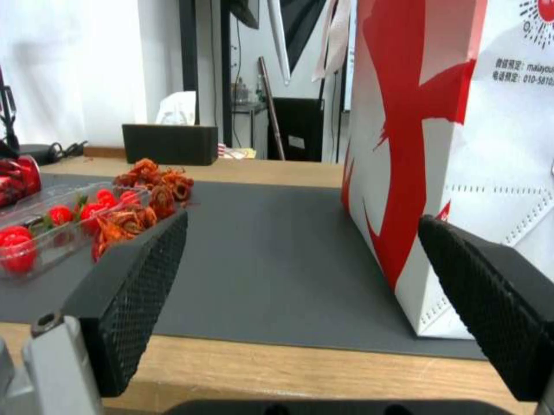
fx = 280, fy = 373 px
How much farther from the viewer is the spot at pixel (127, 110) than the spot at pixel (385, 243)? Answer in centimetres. ~51.4cm
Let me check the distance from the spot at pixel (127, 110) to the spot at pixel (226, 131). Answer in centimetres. ~67.4cm
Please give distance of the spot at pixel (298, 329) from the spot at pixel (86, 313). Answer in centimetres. ~19.1cm
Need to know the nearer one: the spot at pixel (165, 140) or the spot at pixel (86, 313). the spot at pixel (86, 313)
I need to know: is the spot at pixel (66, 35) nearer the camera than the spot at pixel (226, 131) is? yes
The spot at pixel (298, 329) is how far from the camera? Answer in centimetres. ~24.0cm
